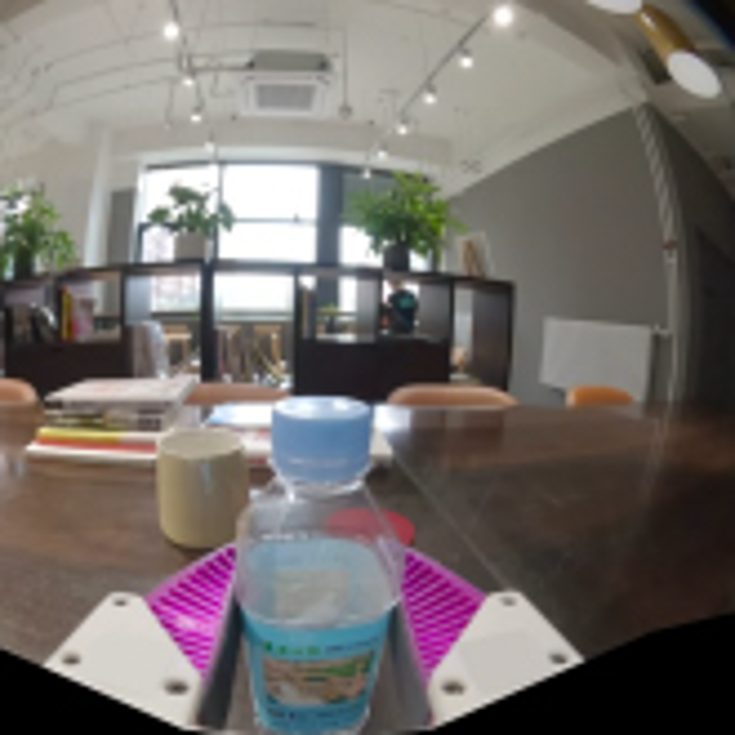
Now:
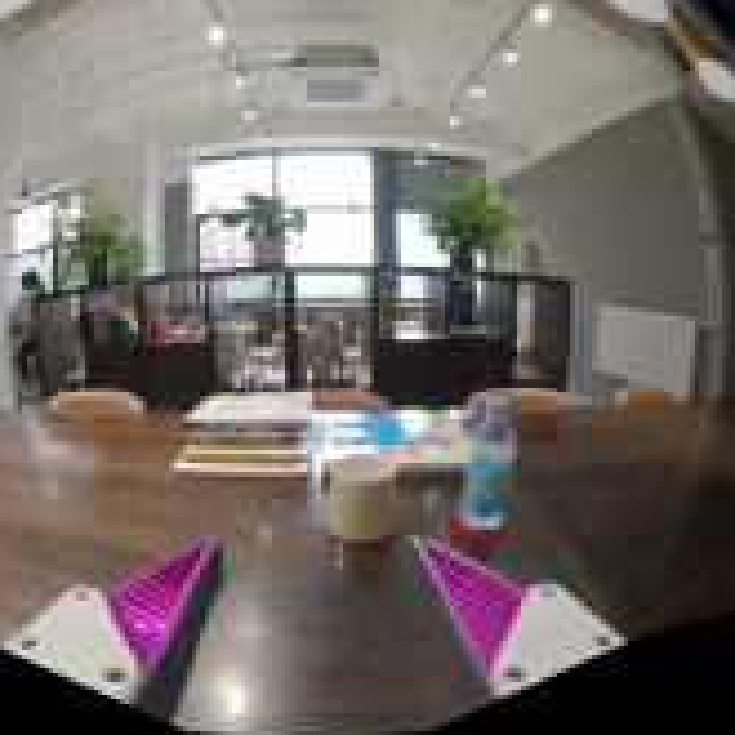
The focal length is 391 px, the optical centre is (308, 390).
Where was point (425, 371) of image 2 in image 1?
[351, 376]
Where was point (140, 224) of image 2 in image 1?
[83, 230]
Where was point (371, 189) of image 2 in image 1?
[316, 203]
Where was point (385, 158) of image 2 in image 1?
[332, 171]
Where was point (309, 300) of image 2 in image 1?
[246, 313]
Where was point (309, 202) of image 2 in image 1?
[252, 215]
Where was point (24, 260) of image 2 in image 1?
out of view
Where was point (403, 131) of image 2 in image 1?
[351, 143]
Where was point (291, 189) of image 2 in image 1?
[235, 201]
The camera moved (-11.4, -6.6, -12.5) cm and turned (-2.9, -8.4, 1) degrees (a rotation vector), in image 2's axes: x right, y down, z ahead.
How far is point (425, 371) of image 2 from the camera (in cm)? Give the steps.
Match in image 1: (351, 376)
Lens distortion: small
Without the rotation = (351, 376) rotated by (2.9, 8.4, -1) degrees = (410, 354)
Disparity in y = 354 - 371 = -17 px
Pixels from centre = 354 - 390 = -36 px
Depth = (focal length * move down - pixels from centre * move ahead) / disparity = (391 * (-6.6) - (-36) * (-12.5)) / (-17) = (-2580.6 - 450) / (-17) = -3030.6 / (-17) = 178.3 cm
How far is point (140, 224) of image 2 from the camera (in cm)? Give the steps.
Match in image 1: (83, 230)
Lens distortion: too large to triangulate
Estimated depth ≈ 523.1 cm
